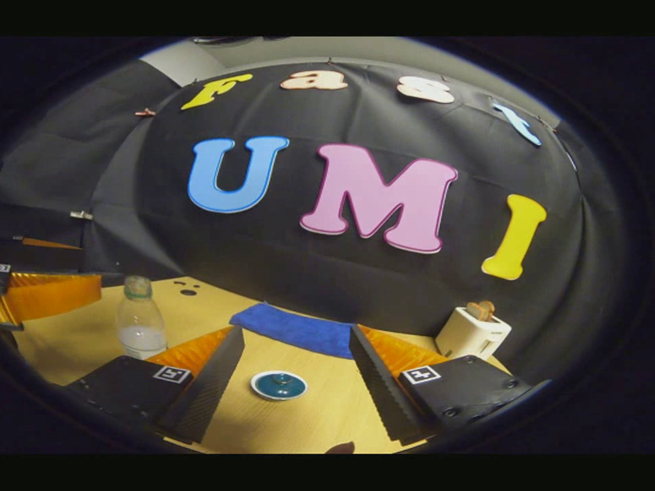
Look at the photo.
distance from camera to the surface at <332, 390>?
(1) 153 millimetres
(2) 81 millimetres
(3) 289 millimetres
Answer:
(3) 289 millimetres
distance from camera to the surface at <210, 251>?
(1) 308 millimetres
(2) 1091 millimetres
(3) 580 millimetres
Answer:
(3) 580 millimetres
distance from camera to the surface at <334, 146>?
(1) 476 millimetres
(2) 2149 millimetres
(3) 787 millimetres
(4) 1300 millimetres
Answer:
(1) 476 millimetres
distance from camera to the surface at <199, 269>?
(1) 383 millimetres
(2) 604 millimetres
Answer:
(2) 604 millimetres
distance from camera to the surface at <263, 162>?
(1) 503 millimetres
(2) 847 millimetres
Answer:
(1) 503 millimetres
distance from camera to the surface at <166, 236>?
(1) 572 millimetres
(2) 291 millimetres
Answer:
(1) 572 millimetres
